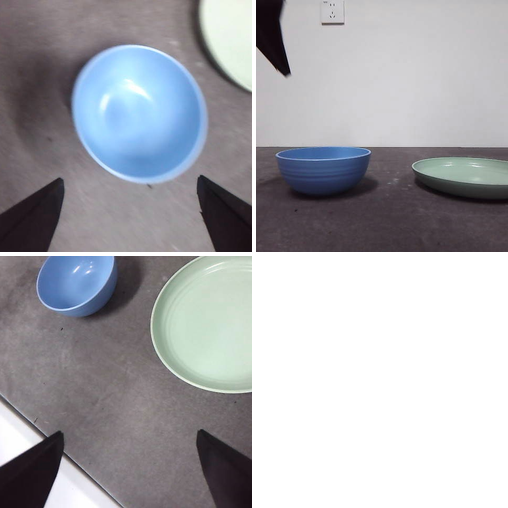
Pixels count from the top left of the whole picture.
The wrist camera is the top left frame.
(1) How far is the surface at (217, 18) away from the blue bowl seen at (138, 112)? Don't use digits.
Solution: one hundred eighty-nine millimetres
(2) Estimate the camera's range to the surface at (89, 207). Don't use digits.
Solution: two hundred sixty-one millimetres
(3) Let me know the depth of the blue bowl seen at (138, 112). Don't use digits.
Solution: two hundred eighty-five millimetres
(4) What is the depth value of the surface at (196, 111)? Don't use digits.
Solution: two hundred sixty millimetres
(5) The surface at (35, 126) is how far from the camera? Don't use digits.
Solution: two hundred sixty-three millimetres
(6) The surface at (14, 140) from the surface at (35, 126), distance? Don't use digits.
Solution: twenty-five millimetres
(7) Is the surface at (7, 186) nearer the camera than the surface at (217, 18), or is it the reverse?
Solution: the surface at (7, 186)
